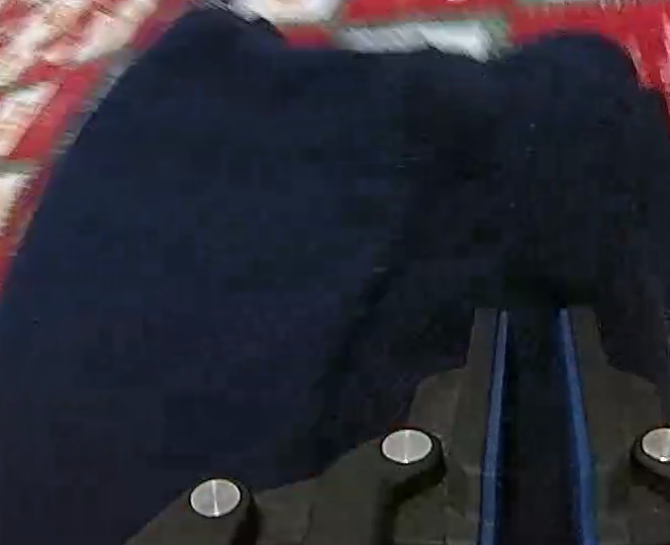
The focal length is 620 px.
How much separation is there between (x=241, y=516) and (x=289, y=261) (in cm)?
10.4

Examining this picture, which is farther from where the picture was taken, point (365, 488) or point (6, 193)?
point (6, 193)

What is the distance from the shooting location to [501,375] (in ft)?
0.310

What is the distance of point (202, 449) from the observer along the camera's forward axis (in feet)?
0.518

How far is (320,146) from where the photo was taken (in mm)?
195

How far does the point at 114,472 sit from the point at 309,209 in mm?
97

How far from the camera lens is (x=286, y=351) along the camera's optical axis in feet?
0.513

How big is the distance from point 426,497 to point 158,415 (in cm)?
11.1

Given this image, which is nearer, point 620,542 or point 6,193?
point 620,542

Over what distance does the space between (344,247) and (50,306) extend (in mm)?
119

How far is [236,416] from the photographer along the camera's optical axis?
6.17 inches

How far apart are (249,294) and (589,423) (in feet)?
0.358

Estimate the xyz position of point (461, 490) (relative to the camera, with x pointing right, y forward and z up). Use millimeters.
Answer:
(14, 75, -28)

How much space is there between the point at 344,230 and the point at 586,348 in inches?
3.37

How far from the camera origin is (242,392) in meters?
0.158

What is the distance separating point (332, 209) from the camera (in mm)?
176

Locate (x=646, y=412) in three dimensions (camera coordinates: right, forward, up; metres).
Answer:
(0.043, 0.081, -0.022)

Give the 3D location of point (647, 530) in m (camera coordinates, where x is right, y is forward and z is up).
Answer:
(0.034, 0.063, -0.033)

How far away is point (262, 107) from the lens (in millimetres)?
219

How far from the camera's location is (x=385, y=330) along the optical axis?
0.473ft
